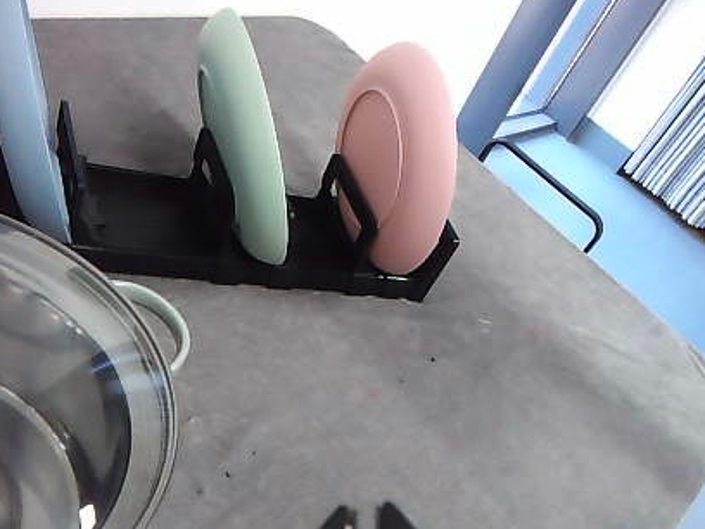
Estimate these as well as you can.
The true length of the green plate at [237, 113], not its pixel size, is 19.6 cm.
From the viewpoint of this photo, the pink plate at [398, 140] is 65.0 cm away.
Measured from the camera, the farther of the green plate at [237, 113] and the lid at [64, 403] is the green plate.
